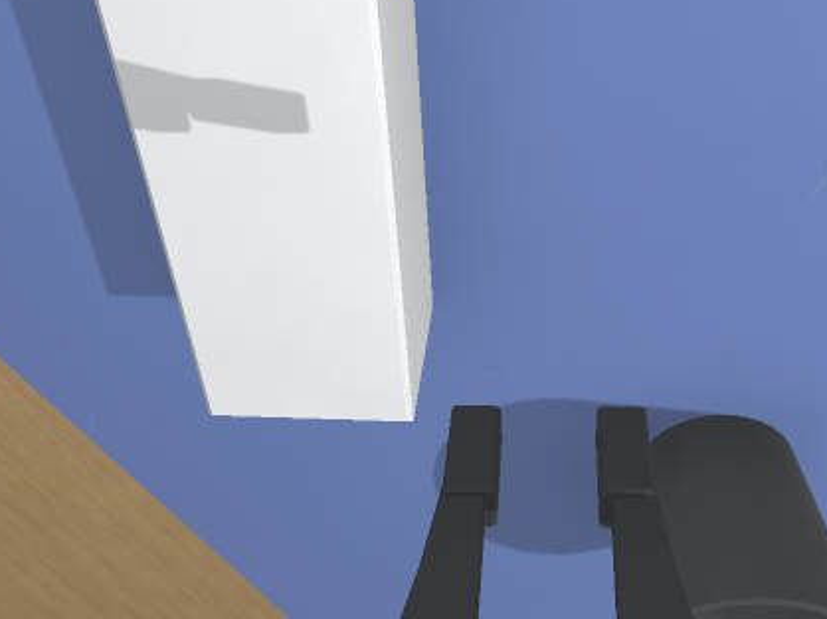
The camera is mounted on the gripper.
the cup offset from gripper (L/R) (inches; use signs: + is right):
2
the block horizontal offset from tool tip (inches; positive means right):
-2
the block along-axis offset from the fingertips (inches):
3
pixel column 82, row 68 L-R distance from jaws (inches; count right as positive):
-5
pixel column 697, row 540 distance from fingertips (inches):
6
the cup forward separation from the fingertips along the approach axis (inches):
3
